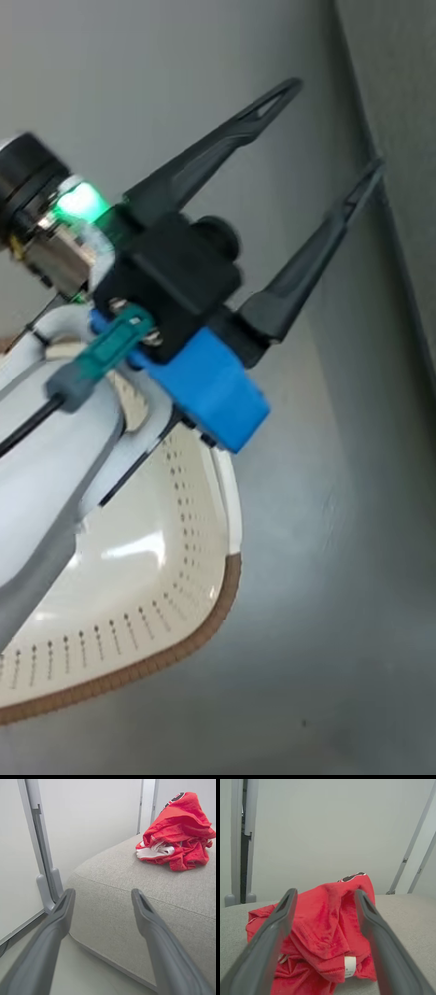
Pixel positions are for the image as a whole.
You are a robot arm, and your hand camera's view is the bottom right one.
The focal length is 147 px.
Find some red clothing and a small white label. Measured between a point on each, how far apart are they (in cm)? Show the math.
Red clothing: pixel (319, 929), depth ≈ 18.1 cm
Small white label: pixel (350, 966), depth ≈ 18.1 cm
Difference across the image ≈ 6.1 cm
Depth difference = 18.1 - 18.1 = 0.0 cm
Straight-line distance = √(difference across the image² + depth difference²) = √(6.1² + 0.0²) = 6.1 cm
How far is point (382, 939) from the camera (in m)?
0.07
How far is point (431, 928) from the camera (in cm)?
44.1
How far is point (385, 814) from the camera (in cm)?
84.2
